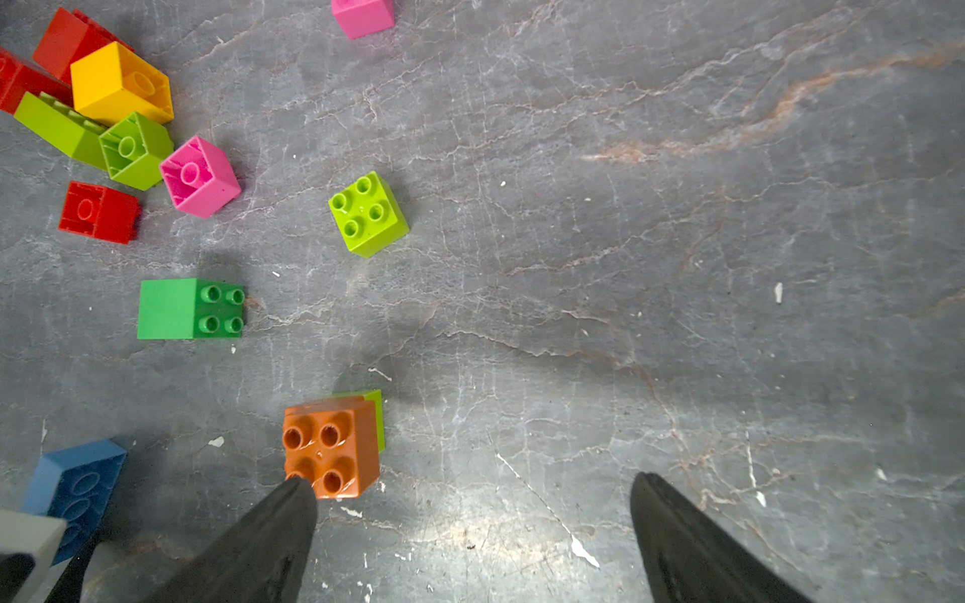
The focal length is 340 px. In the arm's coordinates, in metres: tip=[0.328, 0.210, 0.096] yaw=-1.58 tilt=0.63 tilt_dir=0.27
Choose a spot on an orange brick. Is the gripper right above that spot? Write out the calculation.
Orange brick: pixel (329, 438)
Spot straight below the gripper: (506, 425)
Gap right in the picture ≈ -0.064 m
Gap up in the picture ≈ 0.004 m
Picture right, in the arm's axes = (cos(yaw), sin(yaw)) = (cos(-1.58), sin(-1.58)) = (-0.009, -1.000)
Picture up, in the arm's axes = (-sin(yaw), cos(yaw)) = (1.000, -0.009)
Move = gap right × picture right + gap up × picture up = -0.064 × (-0.009, -1.000) + 0.004 × (1.000, -0.009) = (0.005, 0.064) m
Goal = tip + move = (0.328, 0.210) + (0.005, 0.064) = (0.333, 0.274) m
Distance to move = √(0.005² + 0.064²) = 0.064 m
Lined up (within 0.02 m)? 0.064 ≥ 0.02, so no
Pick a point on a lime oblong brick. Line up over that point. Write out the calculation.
Lime oblong brick: pixel (367, 212)
Spot straight below the gripper: (506, 425)
Gap right in the picture ≈ -0.072 m
Gap up in the picture ≈ 0.105 m
Picture right, in the arm's axes = (cos(yaw), sin(yaw)) = (cos(-1.58), sin(-1.58)) = (-0.009, -1.000)
Picture up, in the arm's axes = (-sin(yaw), cos(yaw)) = (1.000, -0.009)
Move = gap right × picture right + gap up × picture up = -0.072 × (-0.009, -1.000) + 0.105 × (1.000, -0.009) = (0.106, 0.071) m
Goal = tip + move = (0.328, 0.210) + (0.106, 0.071) = (0.434, 0.281) m
Distance to move = √(0.106² + 0.071²) = 0.128 m
Lined up to begin with (within 0.02 m)? 0.128 ≥ 0.02, so no
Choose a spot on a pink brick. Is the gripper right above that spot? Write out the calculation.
Pink brick: pixel (196, 170)
Spot straight below the gripper: (506, 425)
Gap right in the picture ≈ -0.191 m
Gap up in the picture ≈ 0.139 m
Picture right, in the arm's axes = (cos(yaw), sin(yaw)) = (cos(-1.58), sin(-1.58)) = (-0.009, -1.000)
Picture up, in the arm's axes = (-sin(yaw), cos(yaw)) = (1.000, -0.009)
Move = gap right × picture right + gap up × picture up = -0.191 × (-0.009, -1.000) + 0.139 × (1.000, -0.009) = (0.141, 0.190) m
Goal = tip + move = (0.328, 0.210) + (0.141, 0.190) = (0.469, 0.400) m
Distance to move = √(0.141² + 0.190²) = 0.237 m
Lined up (within 0.02 m)? 0.237 ≥ 0.02, so no
